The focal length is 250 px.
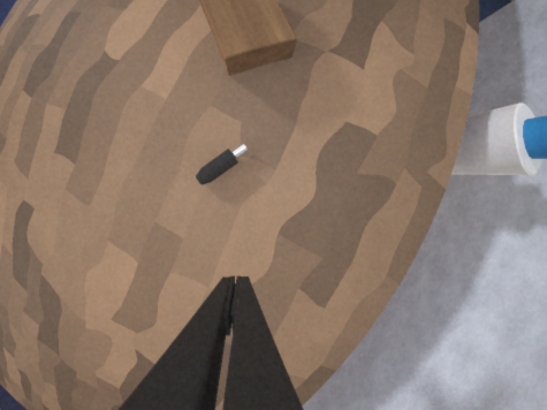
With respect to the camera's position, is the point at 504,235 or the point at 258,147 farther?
the point at 504,235

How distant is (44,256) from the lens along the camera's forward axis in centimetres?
16.7

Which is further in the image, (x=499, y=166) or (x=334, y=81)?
(x=499, y=166)

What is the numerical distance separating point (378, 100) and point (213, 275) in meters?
0.194

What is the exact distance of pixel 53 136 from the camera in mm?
157

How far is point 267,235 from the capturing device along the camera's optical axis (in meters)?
0.181

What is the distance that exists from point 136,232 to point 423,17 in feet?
1.145

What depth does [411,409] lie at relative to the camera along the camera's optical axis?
29.4cm

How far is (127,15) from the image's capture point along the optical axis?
0.151 metres

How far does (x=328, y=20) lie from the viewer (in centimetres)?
16.8

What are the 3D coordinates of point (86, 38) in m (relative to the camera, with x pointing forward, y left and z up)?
(0.149, 0.177, 0.165)

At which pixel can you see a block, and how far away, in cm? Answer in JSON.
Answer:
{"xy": [249, 31], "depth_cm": 13.6}

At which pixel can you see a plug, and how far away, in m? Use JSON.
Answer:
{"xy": [219, 165], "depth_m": 0.161}

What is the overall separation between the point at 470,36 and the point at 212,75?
0.307m

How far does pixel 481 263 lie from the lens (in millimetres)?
344

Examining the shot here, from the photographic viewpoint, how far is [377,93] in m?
0.177

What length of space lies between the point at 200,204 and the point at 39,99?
0.213 metres

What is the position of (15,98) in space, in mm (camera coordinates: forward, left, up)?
(145, 287, 123)
